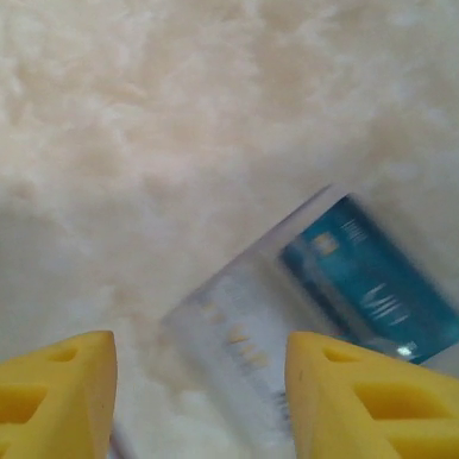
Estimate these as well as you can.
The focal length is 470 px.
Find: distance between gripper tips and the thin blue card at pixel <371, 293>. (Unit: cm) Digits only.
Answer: 17.4
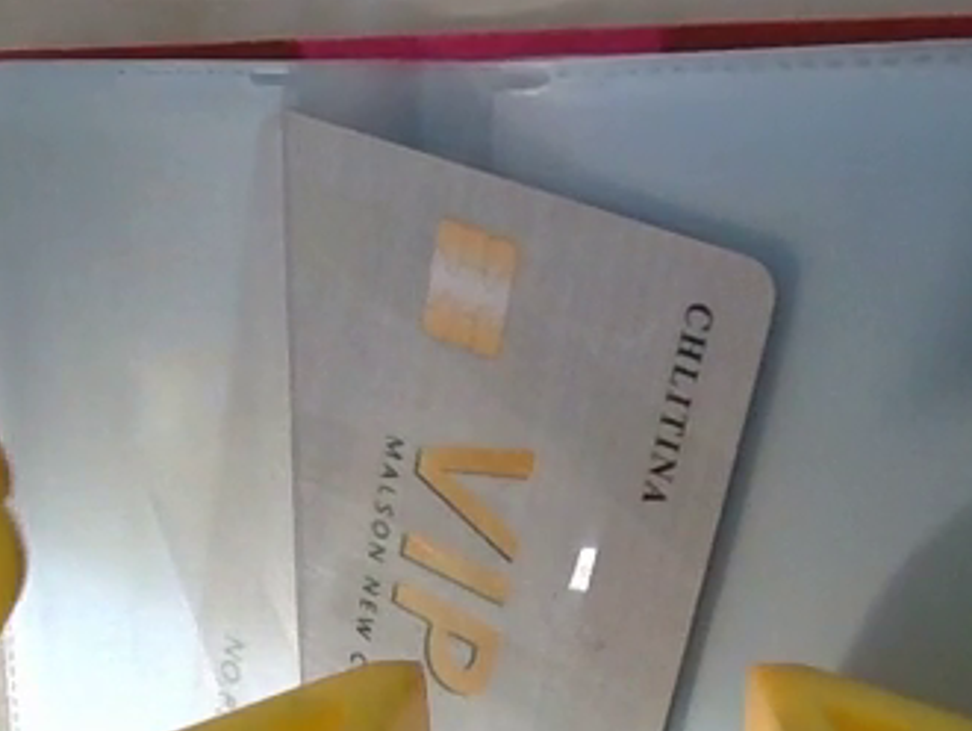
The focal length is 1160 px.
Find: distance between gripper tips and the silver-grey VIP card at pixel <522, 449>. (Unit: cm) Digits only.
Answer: 2.4
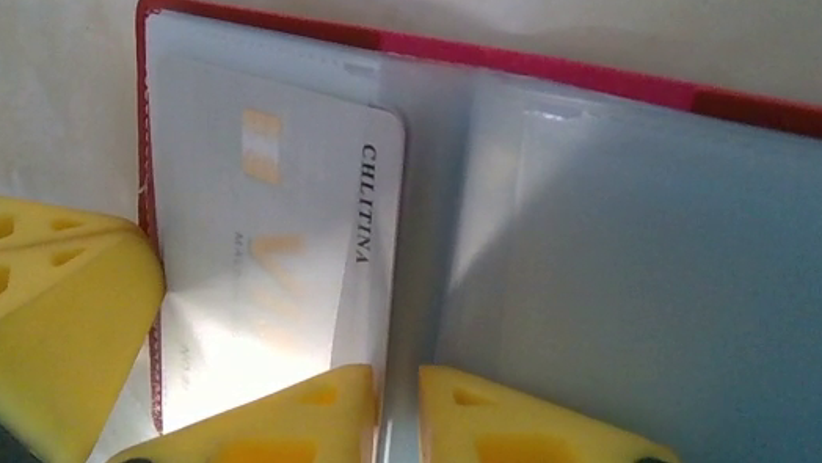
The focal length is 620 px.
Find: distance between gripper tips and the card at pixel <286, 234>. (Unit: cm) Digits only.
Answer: 3.3
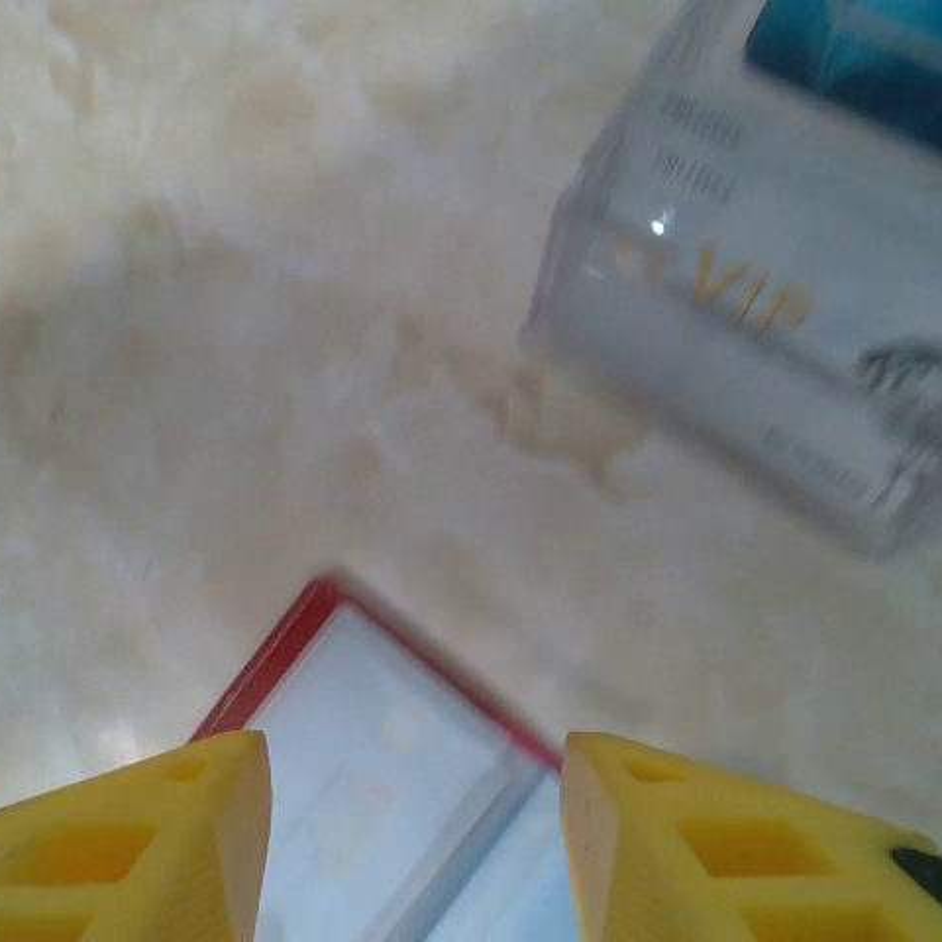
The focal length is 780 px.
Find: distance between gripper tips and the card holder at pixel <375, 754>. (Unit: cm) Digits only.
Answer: 10.0
